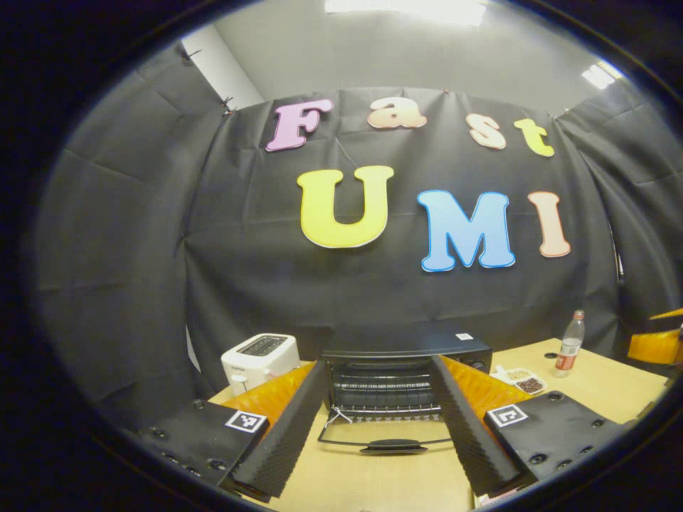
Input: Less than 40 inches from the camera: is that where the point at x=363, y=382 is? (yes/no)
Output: Yes.
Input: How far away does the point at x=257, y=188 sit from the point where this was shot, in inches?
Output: Approx. 33.9 inches.
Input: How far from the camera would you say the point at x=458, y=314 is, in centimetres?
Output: Approx. 66.4 centimetres.
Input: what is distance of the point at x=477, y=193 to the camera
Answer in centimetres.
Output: Approx. 71.7 centimetres.
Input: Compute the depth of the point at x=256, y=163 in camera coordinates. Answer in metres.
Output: Approx. 0.897 metres.
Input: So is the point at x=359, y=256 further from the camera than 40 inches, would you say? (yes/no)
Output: No.
